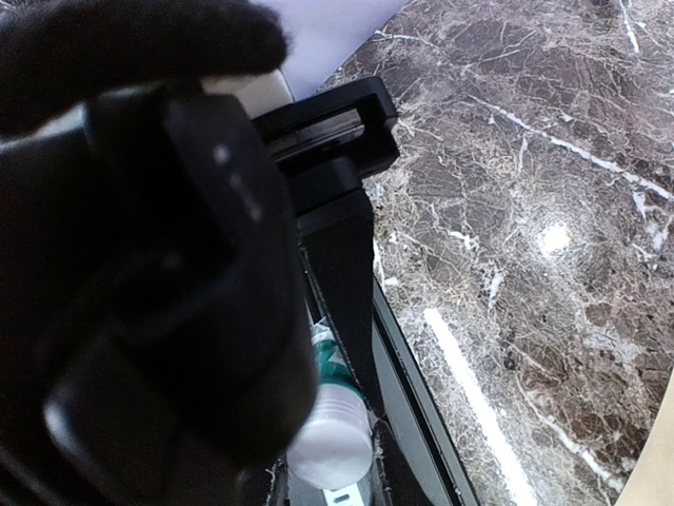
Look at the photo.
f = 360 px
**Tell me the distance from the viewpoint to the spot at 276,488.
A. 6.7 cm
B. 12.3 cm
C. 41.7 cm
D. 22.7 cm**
A

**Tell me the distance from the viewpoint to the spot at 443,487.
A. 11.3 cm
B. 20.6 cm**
B

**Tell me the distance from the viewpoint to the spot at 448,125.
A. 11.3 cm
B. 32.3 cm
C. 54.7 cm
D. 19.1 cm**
B

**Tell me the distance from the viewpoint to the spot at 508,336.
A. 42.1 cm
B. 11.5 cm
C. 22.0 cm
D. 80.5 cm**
C

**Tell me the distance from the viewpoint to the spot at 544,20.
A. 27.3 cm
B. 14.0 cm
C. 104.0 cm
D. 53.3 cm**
A

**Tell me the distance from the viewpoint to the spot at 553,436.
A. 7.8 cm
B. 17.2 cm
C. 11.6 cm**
B

